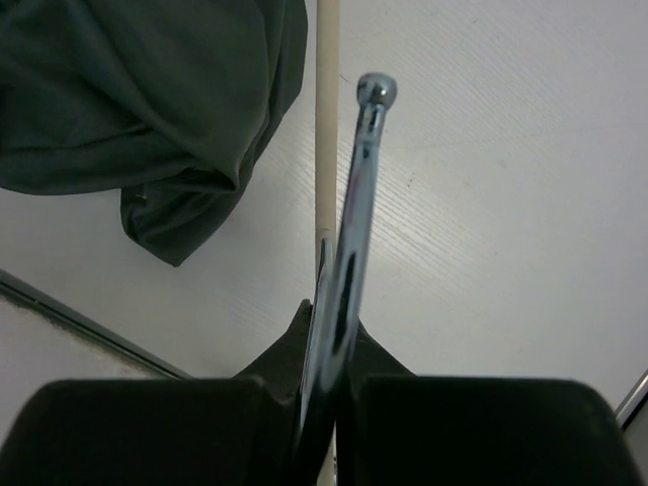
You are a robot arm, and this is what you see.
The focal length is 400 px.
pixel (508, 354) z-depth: 0.363 m.
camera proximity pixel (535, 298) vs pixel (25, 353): Pixel (25, 353).
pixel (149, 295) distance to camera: 0.318 m.
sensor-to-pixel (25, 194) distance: 0.294 m.
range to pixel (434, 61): 0.313 m.
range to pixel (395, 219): 0.331 m.
